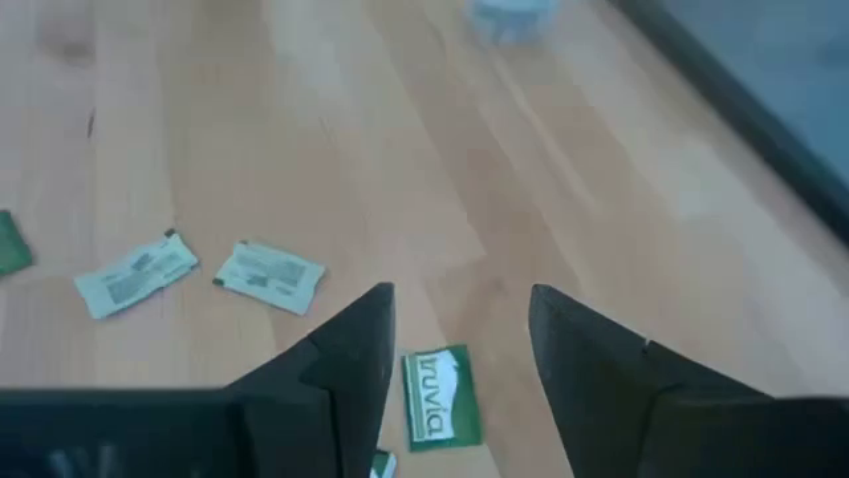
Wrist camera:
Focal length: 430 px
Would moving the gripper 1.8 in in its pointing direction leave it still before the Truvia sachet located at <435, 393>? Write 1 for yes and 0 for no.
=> 1
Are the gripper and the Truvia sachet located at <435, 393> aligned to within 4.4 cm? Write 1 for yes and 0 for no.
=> 0
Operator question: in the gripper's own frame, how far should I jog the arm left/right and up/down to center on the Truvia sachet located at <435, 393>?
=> left by 0.2 in; down by 4.2 in
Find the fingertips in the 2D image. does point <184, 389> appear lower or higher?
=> lower
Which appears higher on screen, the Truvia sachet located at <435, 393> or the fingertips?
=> the fingertips
